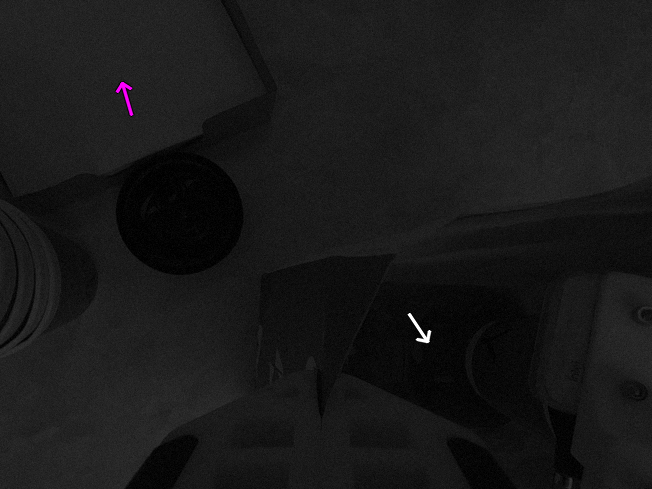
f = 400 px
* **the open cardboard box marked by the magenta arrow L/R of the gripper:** left
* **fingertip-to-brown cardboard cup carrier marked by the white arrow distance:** 254 mm
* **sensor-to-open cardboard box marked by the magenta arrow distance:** 300 mm
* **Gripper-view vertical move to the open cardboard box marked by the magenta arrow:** up
